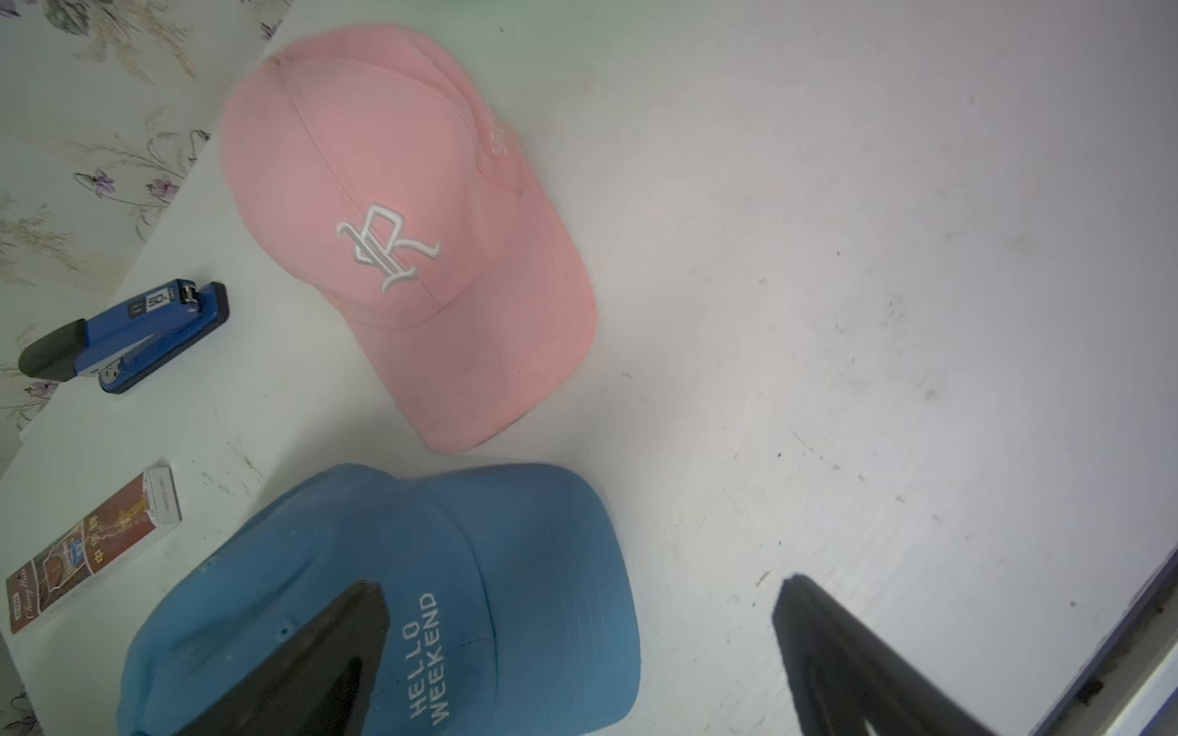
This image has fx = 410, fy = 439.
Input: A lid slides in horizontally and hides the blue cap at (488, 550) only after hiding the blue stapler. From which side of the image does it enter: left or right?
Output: left
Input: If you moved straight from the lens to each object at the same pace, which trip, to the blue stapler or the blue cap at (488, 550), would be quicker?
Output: the blue cap
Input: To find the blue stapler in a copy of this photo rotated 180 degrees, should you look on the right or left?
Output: right
